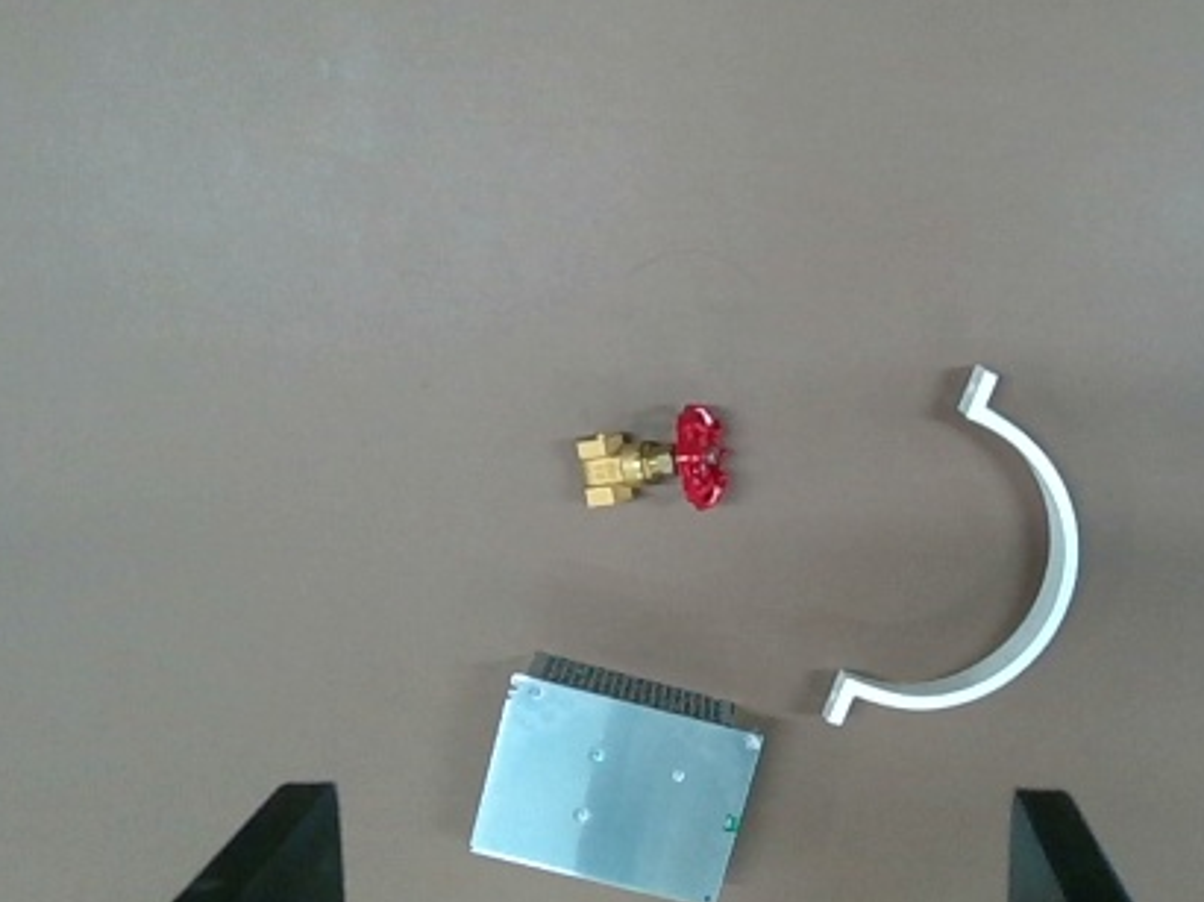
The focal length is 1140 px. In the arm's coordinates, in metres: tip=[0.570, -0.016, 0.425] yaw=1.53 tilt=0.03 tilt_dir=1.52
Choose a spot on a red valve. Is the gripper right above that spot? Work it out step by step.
Red valve: at (700, 436)
Where the gripper would land: (701, 480)
Gap right in the image ≈ -0.001 m
Gap up in the image ≈ 0.021 m
Image right, in the arm's axes = (cos(yaw), sin(yaw)) = (cos(1.53), sin(1.53)) = (0.041, 0.999)
Image up, in the arm's axes = (-sin(yaw), cos(yaw)) = (-0.999, 0.041)
Move = gap right × image right + gap up × image up = -0.001 × (0.041, 0.999) + 0.021 × (-0.999, 0.041) = (-0.021, 0.000) m
New position = tip + move = (0.570, -0.016) + (-0.021, 0.000) = (0.549, -0.016) m
Length of the move = √((-0.021)² + 0.000²) = 0.021 m
Lined up (within 0.02 m)? 0.021 ≥ 0.02, so no
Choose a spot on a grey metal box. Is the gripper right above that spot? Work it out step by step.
Grey metal box: at (624, 774)
Where the gripper would land: (701, 480)
Gap right in the image ≈ -0.043 m
Gap up in the image ≈ -0.150 m
Image right, in the arm's axes = (cos(yaw), sin(yaw)) = (cos(1.53), sin(1.53)) = (0.041, 0.999)
Image up, in the arm's axes = (-sin(yaw), cos(yaw)) = (-0.999, 0.041)
Move = gap right × image right + gap up × image up = -0.043 × (0.041, 0.999) + (-0.150) × (-0.999, 0.041) = (0.148, -0.049) m
New position = tip + move = (0.570, -0.016) + (0.148, -0.049) = (0.718, -0.065) m
Length of the move = √(0.148² + (-0.049)²) = 0.156 m
Lined up (within 0.02 m)? 0.156 ≥ 0.02, so no
